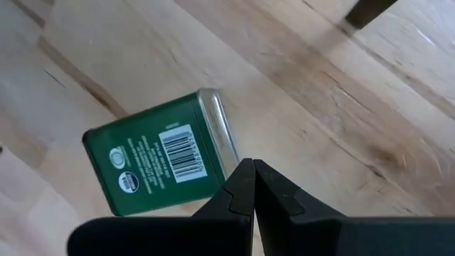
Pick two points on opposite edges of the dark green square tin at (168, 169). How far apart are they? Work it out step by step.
True size ≈ 5.5 cm
Edge pixels: (147, 109), (181, 203)
Size in pixels = √((181 − 147)² + (203 − 109)²) = 100 px
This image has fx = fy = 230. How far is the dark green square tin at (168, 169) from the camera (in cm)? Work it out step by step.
Depth = focal length × true size ÷ size in pixels = 230 × 5.5 ÷ 100 = 12.7 cm
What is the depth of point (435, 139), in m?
0.125
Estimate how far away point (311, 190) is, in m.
0.144
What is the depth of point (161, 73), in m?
0.151
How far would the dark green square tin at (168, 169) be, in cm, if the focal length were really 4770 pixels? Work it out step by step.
Depth = focal length × true size ÷ size in pixels = 4770 × 5.5 ÷ 100 = 262.4 cm
